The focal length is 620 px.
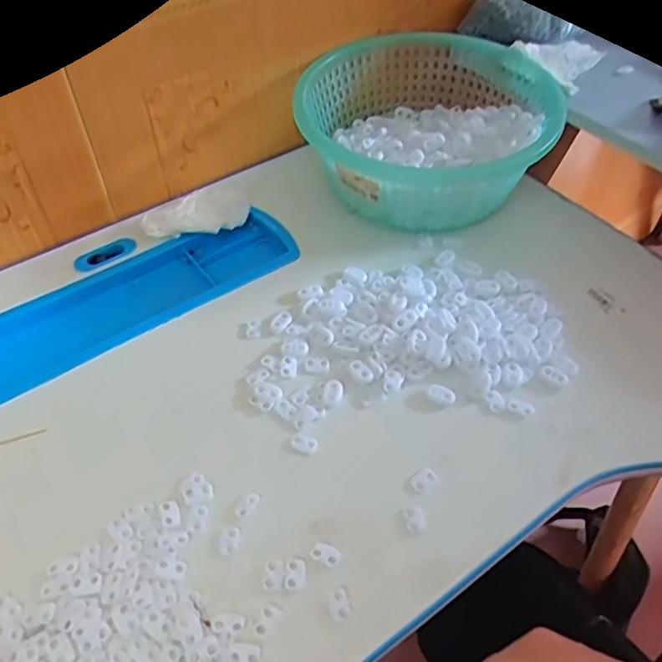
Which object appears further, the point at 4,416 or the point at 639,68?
the point at 639,68

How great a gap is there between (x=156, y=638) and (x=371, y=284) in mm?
308

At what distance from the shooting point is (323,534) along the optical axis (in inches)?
15.27

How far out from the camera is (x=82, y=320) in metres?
0.524

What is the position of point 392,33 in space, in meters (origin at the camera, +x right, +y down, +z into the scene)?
(0.062, -0.301, 0.627)

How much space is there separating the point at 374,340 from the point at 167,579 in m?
0.222

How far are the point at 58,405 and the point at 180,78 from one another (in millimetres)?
294

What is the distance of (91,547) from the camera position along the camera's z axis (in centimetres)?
38.5

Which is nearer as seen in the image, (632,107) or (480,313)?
(480,313)

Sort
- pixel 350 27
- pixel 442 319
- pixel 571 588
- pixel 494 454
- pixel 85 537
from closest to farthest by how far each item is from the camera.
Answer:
pixel 85 537, pixel 494 454, pixel 442 319, pixel 571 588, pixel 350 27

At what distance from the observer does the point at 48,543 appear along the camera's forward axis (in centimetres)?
38.8

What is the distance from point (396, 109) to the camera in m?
0.667

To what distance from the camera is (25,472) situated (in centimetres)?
42.3

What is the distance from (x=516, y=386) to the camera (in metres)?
0.464

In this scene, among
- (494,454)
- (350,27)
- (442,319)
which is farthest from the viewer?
(350,27)

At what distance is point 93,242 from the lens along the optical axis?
22.43 inches

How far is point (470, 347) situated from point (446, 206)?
0.433 ft

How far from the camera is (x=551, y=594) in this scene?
52.9cm

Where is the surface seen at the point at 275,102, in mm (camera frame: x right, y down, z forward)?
(-55, -225, 610)

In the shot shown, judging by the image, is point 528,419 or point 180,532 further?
point 528,419

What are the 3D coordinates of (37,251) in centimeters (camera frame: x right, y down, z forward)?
(-26.6, -7.2, 56.0)

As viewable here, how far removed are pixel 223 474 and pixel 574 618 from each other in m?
0.332

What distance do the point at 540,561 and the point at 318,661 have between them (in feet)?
0.901
